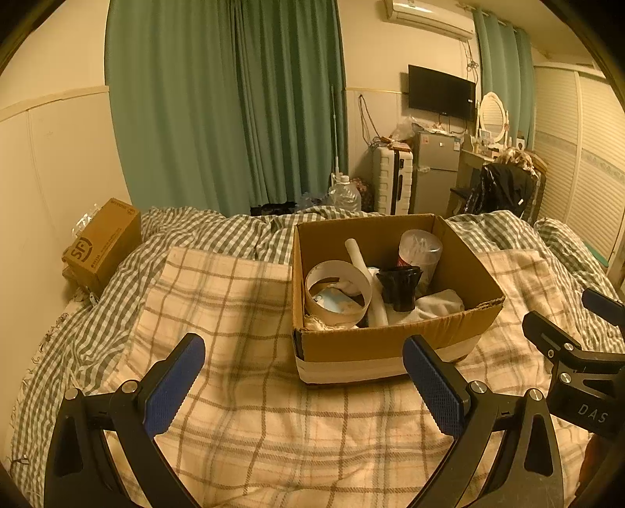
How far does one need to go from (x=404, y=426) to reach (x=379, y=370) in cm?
7.5

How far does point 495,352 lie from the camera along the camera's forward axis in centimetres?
22.6

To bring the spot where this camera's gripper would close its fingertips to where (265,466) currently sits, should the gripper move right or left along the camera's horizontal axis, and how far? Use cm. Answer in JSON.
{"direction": "left", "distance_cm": 3.9}

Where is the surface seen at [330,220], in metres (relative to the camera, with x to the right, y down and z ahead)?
(0.034, -0.063, 0.316)

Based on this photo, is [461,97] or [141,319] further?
[461,97]

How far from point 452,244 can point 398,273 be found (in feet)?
0.319

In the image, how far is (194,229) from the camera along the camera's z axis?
1.622 feet

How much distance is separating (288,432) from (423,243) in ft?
0.945

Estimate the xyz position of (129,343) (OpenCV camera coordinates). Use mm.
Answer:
(-254, 109, 266)

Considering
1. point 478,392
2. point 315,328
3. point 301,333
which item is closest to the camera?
point 478,392

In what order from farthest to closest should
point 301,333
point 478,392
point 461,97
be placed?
point 461,97 > point 301,333 > point 478,392

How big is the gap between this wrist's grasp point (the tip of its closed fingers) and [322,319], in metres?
0.143

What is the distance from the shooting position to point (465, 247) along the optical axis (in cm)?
25.7

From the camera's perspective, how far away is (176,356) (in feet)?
0.278

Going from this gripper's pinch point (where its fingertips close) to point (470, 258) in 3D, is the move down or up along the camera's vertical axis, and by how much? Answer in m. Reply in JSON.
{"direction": "up", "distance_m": 0.046}

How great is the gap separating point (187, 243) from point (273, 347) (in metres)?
0.283

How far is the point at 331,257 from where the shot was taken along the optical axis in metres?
0.340

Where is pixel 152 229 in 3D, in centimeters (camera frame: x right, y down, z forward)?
(-40.1, -10.2, 53.2)

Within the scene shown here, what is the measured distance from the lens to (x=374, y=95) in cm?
147.5

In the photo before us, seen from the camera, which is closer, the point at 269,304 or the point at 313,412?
the point at 313,412

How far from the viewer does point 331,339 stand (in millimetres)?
188

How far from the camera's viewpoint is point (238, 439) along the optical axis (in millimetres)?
195

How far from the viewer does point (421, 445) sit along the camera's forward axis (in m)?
0.179

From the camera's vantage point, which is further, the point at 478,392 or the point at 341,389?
the point at 341,389

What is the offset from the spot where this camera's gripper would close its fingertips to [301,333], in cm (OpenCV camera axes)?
(-0.2, 1.8, 5.6)

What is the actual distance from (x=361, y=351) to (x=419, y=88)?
6.723 feet

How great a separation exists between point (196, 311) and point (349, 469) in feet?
0.954
